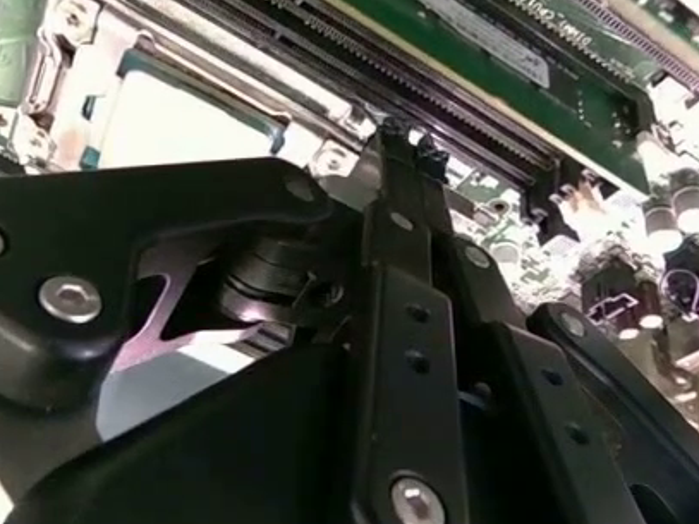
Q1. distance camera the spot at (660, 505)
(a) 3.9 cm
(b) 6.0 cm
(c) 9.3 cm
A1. c

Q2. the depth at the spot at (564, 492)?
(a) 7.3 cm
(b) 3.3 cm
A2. a

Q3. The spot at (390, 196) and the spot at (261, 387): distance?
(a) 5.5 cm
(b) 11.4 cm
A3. a

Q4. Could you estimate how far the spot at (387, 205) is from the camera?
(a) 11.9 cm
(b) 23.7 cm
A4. a

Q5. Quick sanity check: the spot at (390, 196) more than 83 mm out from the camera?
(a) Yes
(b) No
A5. a

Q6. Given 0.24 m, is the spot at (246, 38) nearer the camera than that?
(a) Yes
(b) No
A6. a

